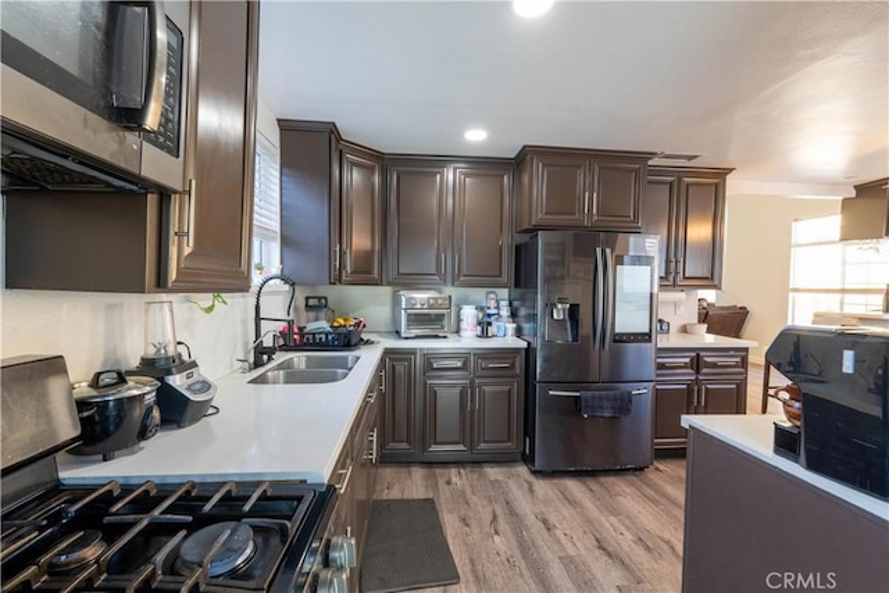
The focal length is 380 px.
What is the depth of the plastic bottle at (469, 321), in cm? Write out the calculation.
Opposite edges: (468, 304), (468, 337)
Real size ≈ 27.5 cm
Apparent size = 337 - 304 = 33 px
Distance from the camera = focal length × real size / apparent size = 380 × 27.5 / 33 = 316.7 cm
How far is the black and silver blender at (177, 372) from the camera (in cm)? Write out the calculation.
Opposite edges: (146, 303), (205, 417)
Real size ≈ 38.8 cm
Apparent size = √((205 - 146)² + (417 - 303)²) = 128 px
Distance from the camera = focal length × real size / apparent size = 380 × 38.8 / 128 = 115.2 cm
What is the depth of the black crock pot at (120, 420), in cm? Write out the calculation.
Opposite edges: (77, 414), (160, 414)
Real size ≈ 19.3 cm
Apparent size = 160 - 77 = 83 px
Distance from the camera = focal length × real size / apparent size = 380 × 19.3 / 83 = 88.4 cm
